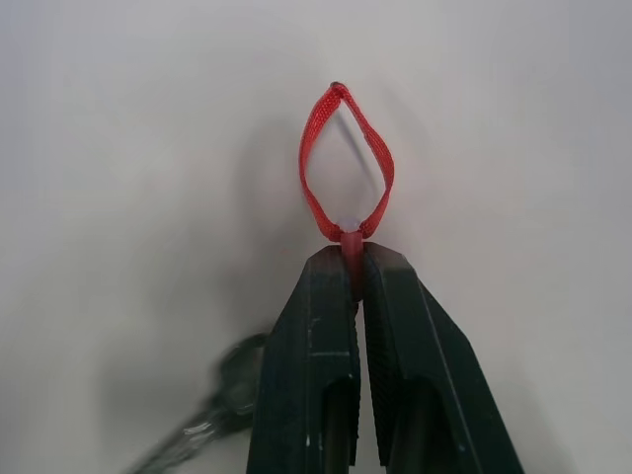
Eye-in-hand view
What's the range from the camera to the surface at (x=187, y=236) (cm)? about 11.9 centimeters
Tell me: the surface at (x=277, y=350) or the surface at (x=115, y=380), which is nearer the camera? the surface at (x=277, y=350)
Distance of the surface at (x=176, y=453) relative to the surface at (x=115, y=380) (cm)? about 2.5 centimeters
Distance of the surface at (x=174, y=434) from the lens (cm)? about 9.2 centimeters
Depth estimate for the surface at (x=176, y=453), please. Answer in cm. about 9.0 centimeters
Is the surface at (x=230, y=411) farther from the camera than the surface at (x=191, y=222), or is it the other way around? the surface at (x=191, y=222)
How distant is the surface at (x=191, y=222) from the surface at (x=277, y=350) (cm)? about 7.0 centimeters
